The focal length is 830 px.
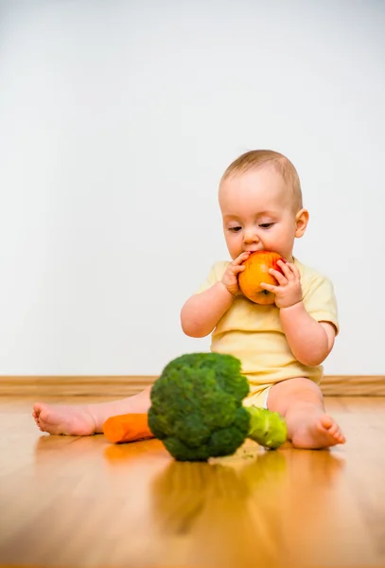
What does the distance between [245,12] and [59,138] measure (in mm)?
647

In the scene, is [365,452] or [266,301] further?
[266,301]

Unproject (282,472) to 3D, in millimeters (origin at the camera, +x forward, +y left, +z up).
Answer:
(1062, -116, -243)

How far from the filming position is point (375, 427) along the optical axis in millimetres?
1639

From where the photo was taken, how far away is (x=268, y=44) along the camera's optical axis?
237cm

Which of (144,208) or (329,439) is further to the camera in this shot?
(144,208)

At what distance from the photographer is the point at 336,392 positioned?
2314mm

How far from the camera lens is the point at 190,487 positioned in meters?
0.97

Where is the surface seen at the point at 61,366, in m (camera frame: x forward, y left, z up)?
(2.36, 0.37, -0.24)

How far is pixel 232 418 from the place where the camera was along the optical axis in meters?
1.12

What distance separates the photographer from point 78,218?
236cm

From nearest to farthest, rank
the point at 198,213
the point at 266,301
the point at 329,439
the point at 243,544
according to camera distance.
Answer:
1. the point at 243,544
2. the point at 329,439
3. the point at 266,301
4. the point at 198,213

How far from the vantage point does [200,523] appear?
30.4 inches

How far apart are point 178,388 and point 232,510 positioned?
32 centimetres

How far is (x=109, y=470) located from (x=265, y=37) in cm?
162

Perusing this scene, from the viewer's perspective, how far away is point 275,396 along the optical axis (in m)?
1.46

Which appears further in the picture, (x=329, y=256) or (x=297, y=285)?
(x=329, y=256)

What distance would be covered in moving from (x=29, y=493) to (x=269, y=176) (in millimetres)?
778

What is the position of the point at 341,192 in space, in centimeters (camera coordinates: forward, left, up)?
(234, -42, 26)

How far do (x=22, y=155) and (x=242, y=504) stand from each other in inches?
68.5

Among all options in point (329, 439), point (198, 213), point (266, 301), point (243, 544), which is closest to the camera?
point (243, 544)

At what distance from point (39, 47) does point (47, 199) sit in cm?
45

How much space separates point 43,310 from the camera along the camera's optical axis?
237 cm
